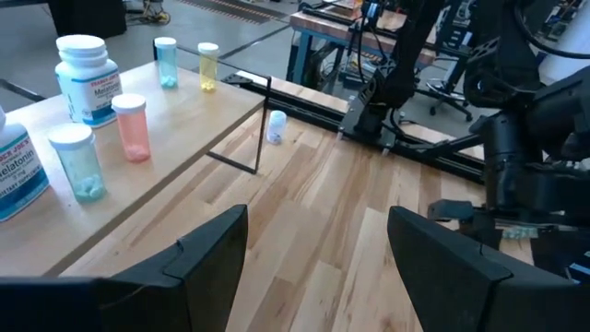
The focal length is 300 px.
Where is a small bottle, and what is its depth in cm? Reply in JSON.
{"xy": [275, 126], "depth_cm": 60.1}
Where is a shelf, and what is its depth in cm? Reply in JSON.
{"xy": [185, 121], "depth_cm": 36.0}
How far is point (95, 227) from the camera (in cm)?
22.7
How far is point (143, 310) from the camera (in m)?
0.04
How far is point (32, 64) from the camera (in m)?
2.30
